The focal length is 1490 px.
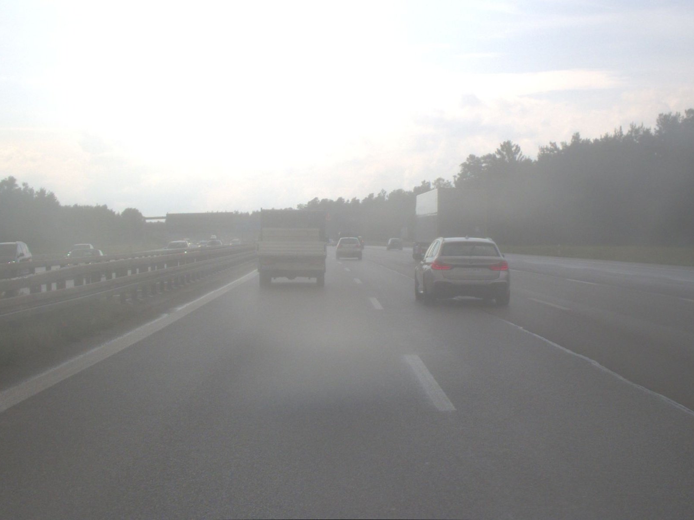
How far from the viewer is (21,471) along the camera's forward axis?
367 inches

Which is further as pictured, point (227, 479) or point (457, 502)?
point (227, 479)

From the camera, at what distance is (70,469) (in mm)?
9415

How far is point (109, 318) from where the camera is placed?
23.9m

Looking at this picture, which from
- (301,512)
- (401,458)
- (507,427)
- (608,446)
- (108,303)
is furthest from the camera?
(108,303)

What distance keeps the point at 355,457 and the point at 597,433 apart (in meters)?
2.40

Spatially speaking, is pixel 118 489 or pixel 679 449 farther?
pixel 679 449

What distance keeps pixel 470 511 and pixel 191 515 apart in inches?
59.9

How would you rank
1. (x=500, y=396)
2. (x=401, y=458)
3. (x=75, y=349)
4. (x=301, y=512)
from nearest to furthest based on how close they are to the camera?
(x=301, y=512)
(x=401, y=458)
(x=500, y=396)
(x=75, y=349)

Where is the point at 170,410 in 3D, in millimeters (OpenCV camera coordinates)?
(-1491, 1265, 12536)

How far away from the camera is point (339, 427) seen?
11305 millimetres

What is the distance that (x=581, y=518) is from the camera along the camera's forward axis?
7910 mm

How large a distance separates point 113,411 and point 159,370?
399cm

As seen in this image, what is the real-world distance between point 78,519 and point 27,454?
254cm

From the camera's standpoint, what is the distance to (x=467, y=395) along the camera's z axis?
1403 cm

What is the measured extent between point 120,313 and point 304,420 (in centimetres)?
1360

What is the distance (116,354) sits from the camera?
60.8 ft

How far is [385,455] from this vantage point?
10166 millimetres

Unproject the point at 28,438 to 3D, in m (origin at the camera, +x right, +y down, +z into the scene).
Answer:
(-2.33, 1.30, 10.89)

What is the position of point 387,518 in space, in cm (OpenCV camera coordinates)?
(21, 135, 780)

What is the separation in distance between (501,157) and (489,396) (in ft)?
204

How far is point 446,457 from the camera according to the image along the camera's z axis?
10124 mm

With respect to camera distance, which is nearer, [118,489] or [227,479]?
[118,489]
